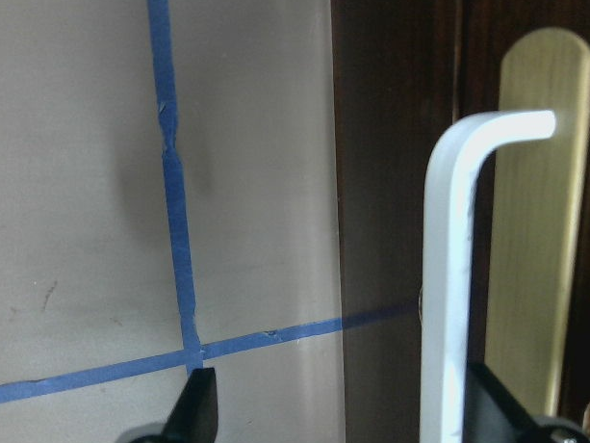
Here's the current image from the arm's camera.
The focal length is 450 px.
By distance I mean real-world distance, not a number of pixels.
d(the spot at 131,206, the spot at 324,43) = 141 millimeters
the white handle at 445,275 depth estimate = 122 millimeters
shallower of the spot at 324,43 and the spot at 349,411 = the spot at 324,43
